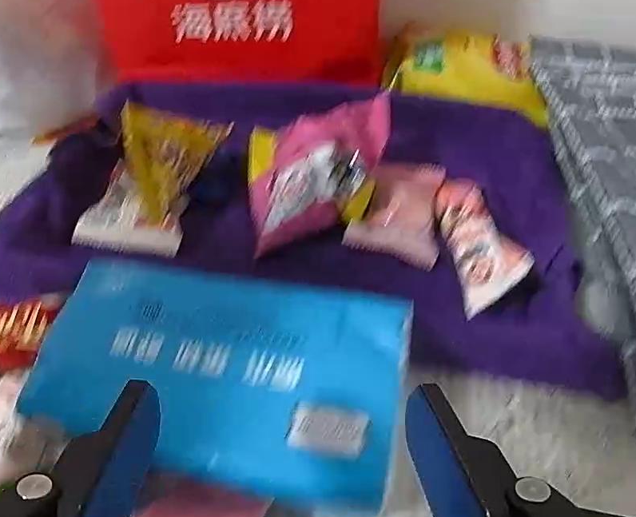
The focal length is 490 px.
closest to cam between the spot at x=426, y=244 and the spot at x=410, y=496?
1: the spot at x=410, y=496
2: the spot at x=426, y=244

1

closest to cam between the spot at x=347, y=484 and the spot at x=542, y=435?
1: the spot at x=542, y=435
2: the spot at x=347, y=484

2

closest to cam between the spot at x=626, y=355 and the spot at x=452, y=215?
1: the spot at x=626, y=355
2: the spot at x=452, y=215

1

